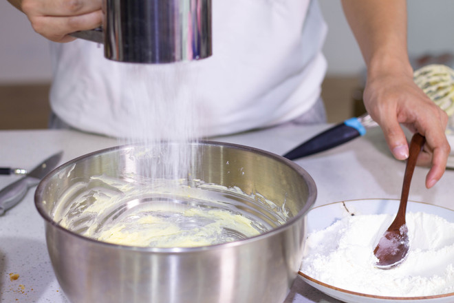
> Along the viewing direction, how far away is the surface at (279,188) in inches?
Approximately 26.6 inches
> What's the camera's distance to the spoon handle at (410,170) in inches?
Approximately 30.3 inches
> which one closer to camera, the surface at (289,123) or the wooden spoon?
The wooden spoon
